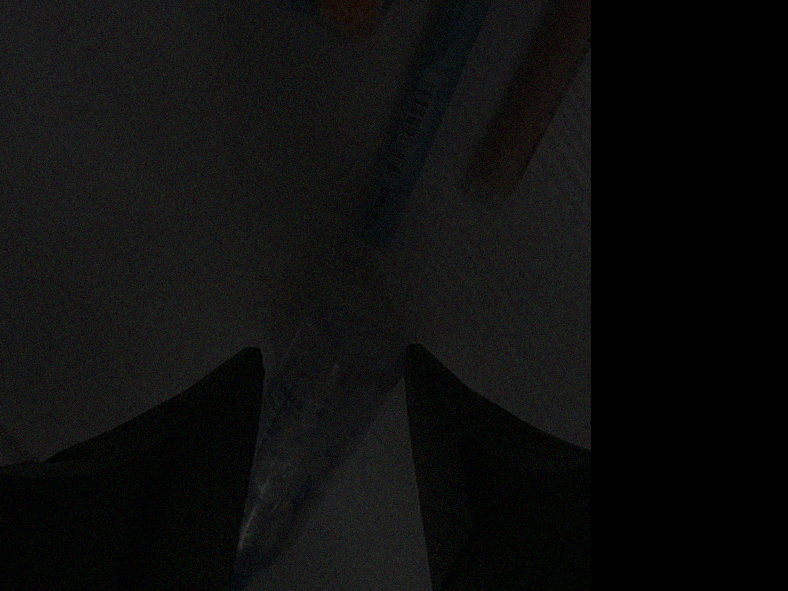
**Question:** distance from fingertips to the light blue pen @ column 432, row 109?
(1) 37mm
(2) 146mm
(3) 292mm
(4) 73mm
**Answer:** (4) 73mm

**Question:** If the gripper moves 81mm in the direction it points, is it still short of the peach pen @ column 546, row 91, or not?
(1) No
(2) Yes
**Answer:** (1) No

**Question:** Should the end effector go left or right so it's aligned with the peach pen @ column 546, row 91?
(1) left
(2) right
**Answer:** (2) right

